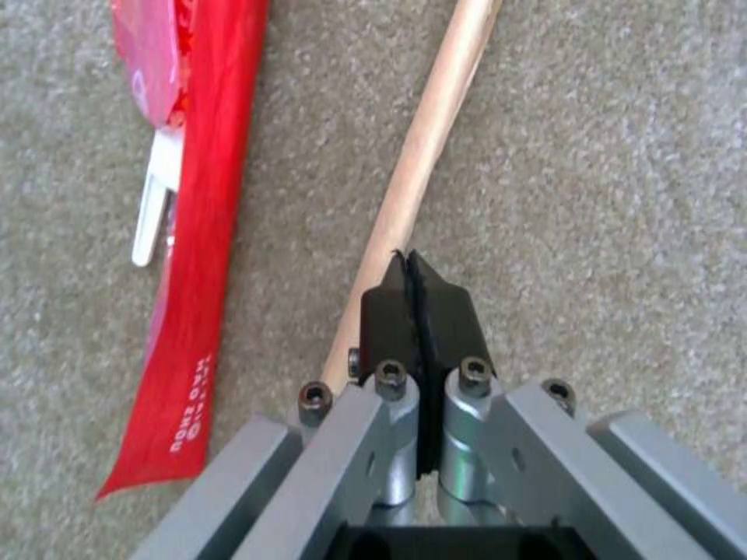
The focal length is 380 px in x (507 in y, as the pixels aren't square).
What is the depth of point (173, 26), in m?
0.13
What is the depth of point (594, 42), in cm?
16.5
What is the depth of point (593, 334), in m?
0.17
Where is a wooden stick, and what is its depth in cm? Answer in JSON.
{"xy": [471, 26], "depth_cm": 15.3}
